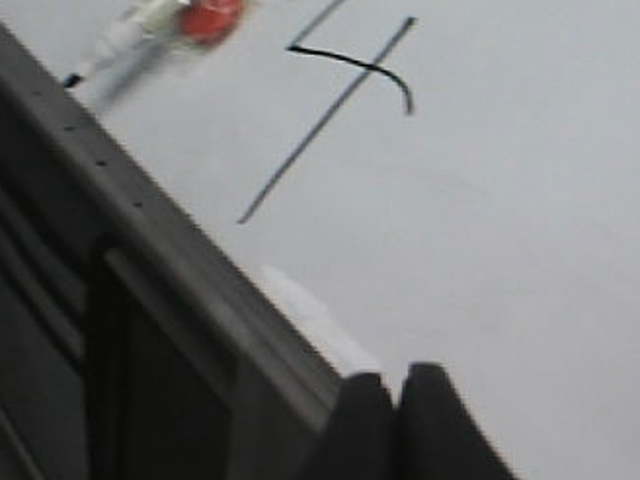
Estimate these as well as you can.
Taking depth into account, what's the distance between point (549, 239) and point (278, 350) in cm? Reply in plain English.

The distance of point (549, 239) from point (278, 350) is about 10.0 cm.

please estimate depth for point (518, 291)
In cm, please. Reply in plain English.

The camera depth at point (518, 291) is 29.0 cm.

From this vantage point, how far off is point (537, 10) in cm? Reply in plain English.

Point (537, 10) has a depth from the camera of 32.3 cm.

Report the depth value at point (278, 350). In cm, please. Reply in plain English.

The camera depth at point (278, 350) is 32.9 cm.

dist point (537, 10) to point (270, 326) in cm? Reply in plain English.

Point (537, 10) and point (270, 326) are 14.3 cm apart.

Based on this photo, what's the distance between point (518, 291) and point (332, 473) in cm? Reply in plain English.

The straight-line distance between point (518, 291) and point (332, 473) is 21.0 cm.

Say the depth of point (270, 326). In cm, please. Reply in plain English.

Looking through the camera, point (270, 326) is about 33.3 cm away.

